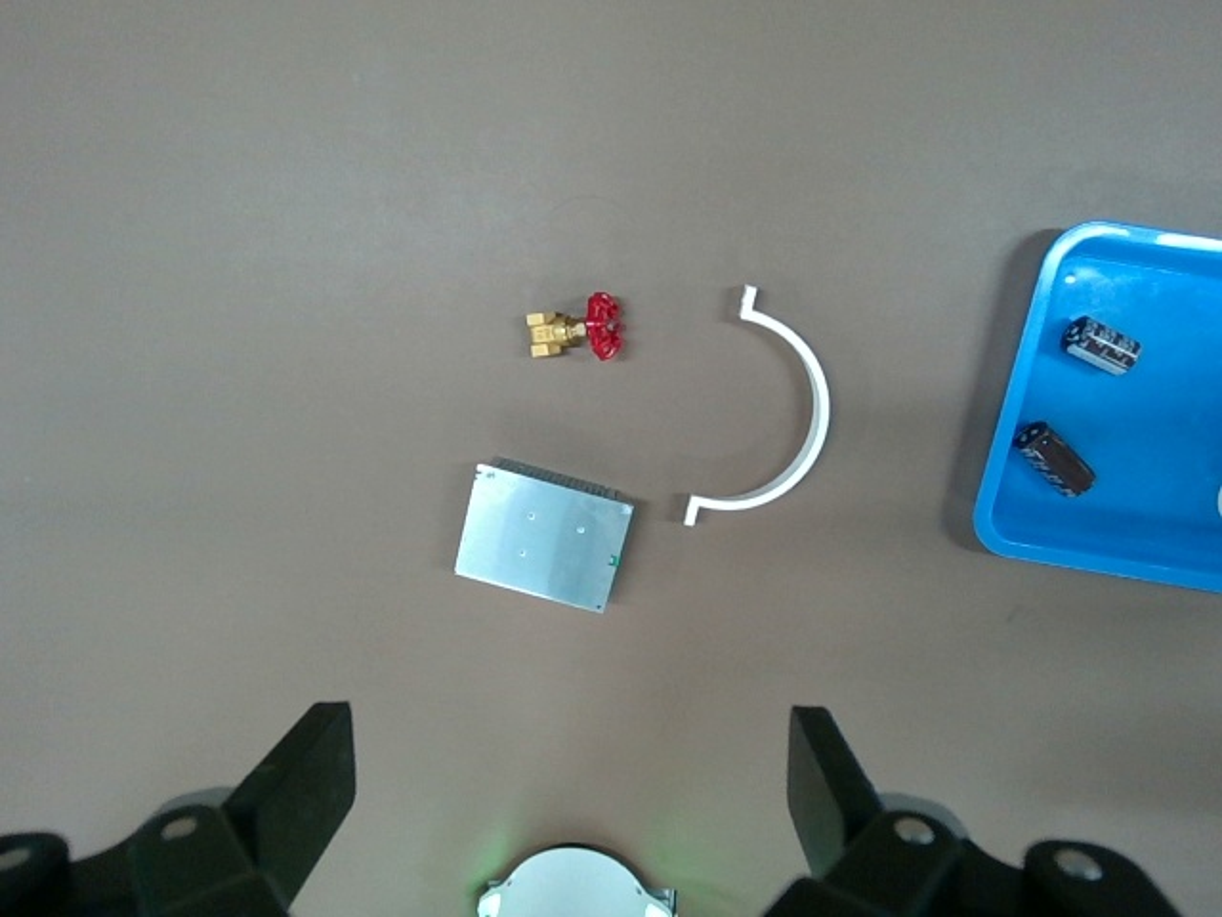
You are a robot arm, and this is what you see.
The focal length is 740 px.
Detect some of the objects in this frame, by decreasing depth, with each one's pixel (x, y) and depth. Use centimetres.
1. silver metal box: [527, 530]; 60.6 cm
2. blue plastic tray: [1152, 436]; 59.8 cm
3. white curved plastic handle: [808, 451]; 59.2 cm
4. brass valve with red handle: [550, 333]; 58.2 cm
5. black cylindrical capacitor: [1039, 444]; 57.8 cm
6. black cylindrical capacitor: [1091, 341]; 55.3 cm

